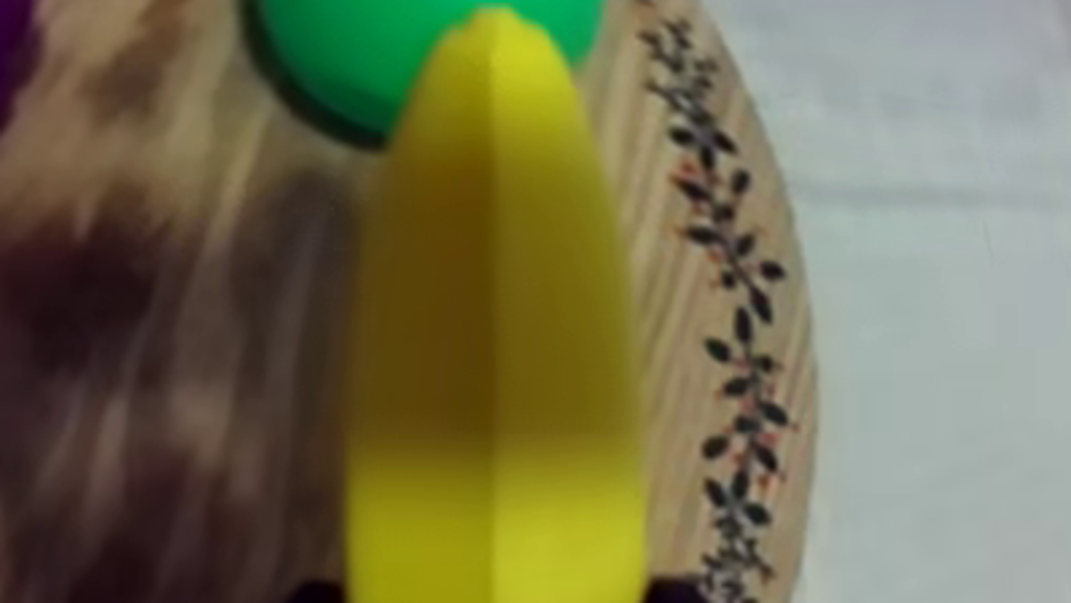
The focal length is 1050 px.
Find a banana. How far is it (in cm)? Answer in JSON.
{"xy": [491, 321], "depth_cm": 11.4}
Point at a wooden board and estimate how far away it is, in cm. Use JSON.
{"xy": [87, 483], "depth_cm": 17.3}
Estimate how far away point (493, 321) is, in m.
0.114
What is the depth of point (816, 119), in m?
0.272
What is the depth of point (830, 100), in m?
0.276
